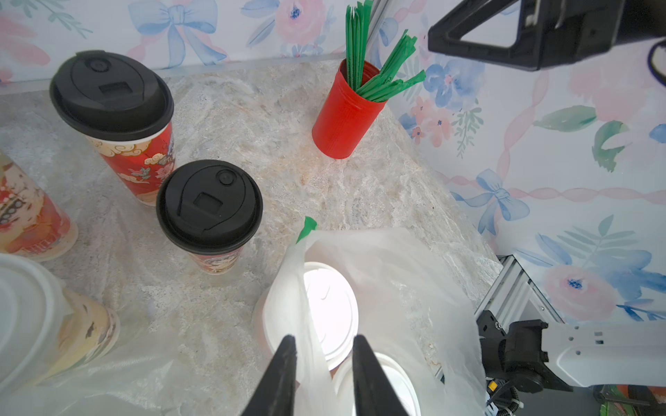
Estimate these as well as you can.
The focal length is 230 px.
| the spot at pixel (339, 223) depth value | 17.8 in. |
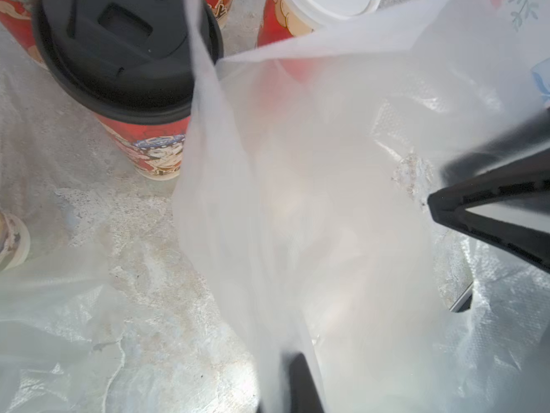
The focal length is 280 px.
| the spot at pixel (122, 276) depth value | 11.0 in. |
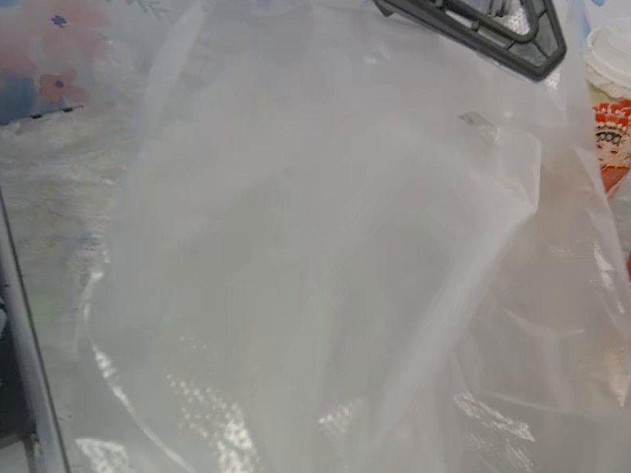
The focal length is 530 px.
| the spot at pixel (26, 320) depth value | 18.5 in. |
